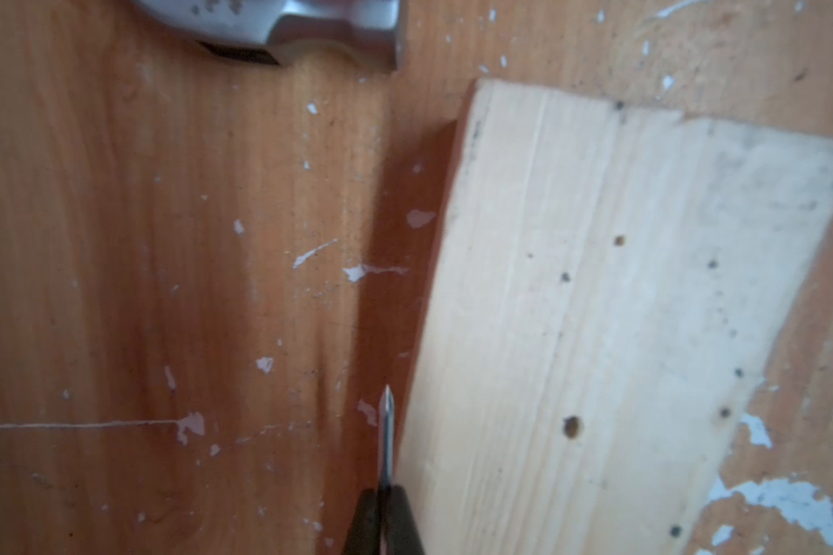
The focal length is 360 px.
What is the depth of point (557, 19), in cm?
10.8
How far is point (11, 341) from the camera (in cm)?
15.8
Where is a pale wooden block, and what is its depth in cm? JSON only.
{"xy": [620, 343], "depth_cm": 8.6}
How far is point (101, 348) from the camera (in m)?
0.15
